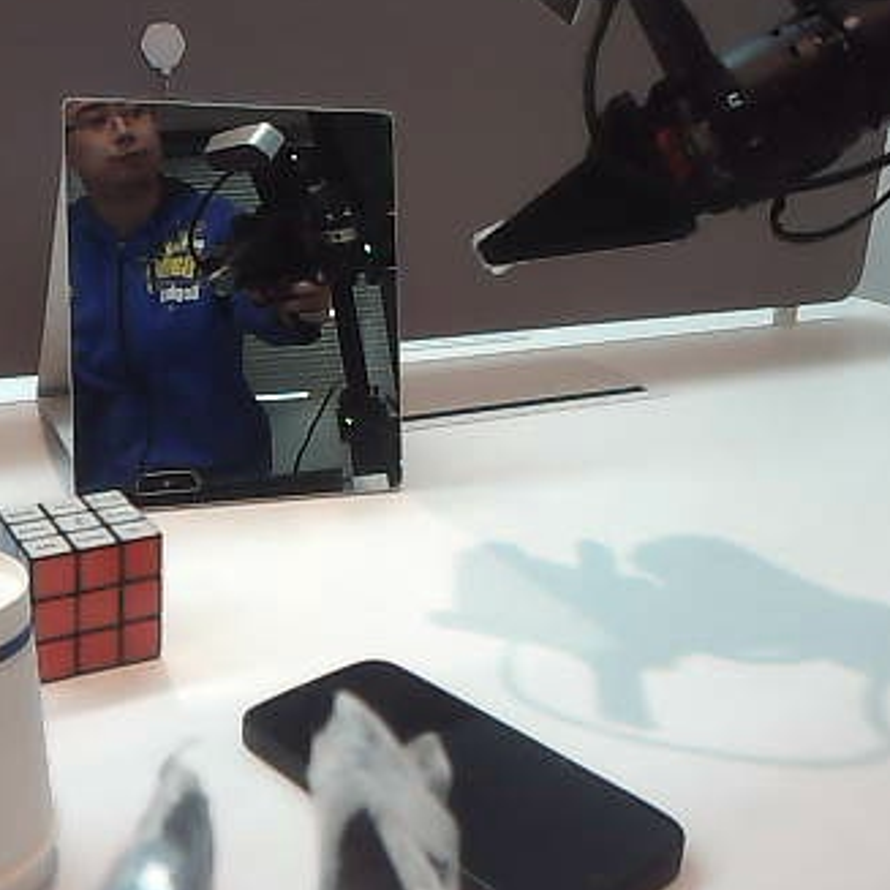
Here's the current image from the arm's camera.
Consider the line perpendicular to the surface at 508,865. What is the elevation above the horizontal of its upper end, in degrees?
88 degrees

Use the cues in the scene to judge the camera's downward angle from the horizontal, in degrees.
19 degrees

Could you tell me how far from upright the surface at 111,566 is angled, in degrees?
3 degrees

